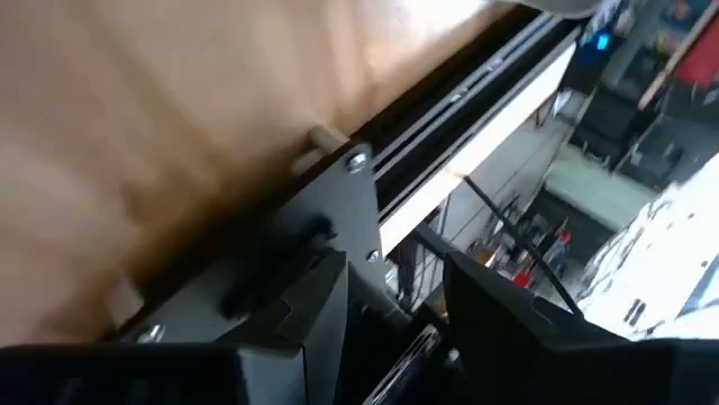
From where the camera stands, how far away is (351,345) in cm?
14.0

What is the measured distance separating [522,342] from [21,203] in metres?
0.13

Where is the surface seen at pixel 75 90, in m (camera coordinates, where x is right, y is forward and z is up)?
(-0.077, 0.095, 0.030)

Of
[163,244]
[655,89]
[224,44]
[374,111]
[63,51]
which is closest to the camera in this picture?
[63,51]

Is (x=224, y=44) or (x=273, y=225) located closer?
(x=224, y=44)

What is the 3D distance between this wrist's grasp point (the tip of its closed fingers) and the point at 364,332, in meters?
0.05

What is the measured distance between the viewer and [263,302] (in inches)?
5.87

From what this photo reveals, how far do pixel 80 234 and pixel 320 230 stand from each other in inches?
3.64

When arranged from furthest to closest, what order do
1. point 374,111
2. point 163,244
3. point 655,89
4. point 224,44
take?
point 655,89
point 374,111
point 163,244
point 224,44

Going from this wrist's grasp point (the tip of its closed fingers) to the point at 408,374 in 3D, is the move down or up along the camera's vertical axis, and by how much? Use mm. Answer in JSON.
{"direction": "down", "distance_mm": 41}

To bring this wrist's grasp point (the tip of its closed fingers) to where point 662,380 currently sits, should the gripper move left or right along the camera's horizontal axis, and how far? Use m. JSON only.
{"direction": "right", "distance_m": 0.021}

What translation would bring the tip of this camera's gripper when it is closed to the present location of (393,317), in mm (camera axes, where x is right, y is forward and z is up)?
(1, 38, -28)

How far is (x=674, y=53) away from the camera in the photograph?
2.66 meters

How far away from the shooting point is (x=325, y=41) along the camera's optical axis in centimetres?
14.6

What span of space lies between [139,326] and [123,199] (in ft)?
0.16

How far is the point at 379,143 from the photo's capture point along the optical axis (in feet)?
0.63

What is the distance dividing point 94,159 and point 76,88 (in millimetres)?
23

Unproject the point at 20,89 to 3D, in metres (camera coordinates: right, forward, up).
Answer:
(-0.083, 0.087, 0.027)

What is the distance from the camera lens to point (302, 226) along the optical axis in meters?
0.17

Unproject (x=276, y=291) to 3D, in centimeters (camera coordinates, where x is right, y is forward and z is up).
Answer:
(-3.6, 14.6, -3.5)

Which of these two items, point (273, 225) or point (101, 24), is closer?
point (101, 24)

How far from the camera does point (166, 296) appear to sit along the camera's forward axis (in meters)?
0.14

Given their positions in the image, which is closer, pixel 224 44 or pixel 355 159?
pixel 224 44

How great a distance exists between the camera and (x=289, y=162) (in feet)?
0.56

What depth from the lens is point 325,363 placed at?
72 millimetres

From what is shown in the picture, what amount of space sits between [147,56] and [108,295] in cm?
9.6

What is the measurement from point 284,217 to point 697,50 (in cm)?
354.0
